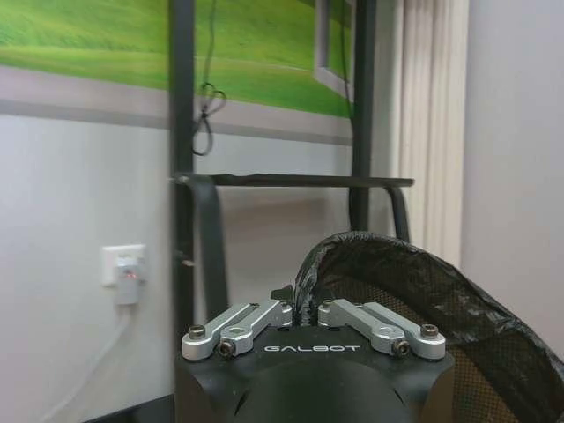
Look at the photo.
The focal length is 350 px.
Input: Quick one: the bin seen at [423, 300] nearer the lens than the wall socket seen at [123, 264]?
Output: yes
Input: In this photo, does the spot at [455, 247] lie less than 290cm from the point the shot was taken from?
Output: yes
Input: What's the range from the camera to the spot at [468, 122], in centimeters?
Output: 120.0cm
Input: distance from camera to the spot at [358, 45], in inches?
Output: 37.4in
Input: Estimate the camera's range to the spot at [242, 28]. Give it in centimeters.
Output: 86.1cm
